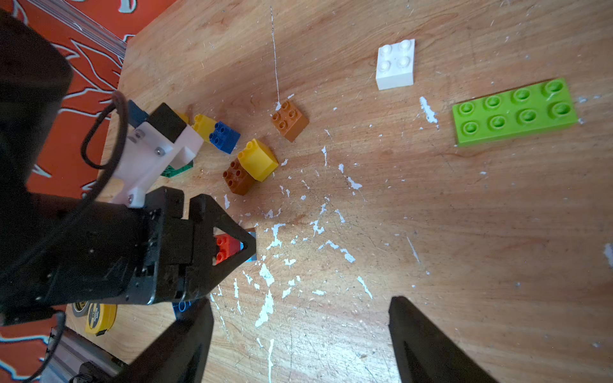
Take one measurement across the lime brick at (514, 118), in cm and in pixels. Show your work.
Real size ≈ 3.4 cm
Edges: (508, 91), (519, 136)
Apparent size = √((519 - 508)² + (136 - 91)²) = 46 px
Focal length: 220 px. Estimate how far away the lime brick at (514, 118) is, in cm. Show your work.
Distance from the camera = focal length × real size / apparent size = 220 × 3.4 / 46 = 16.3 cm
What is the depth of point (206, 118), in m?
0.318
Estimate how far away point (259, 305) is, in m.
0.238
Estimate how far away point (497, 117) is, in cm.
15.9
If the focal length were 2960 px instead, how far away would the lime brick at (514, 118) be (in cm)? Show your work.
Distance from the camera = focal length × real size / apparent size = 2960 × 3.4 / 46 = 218.8 cm
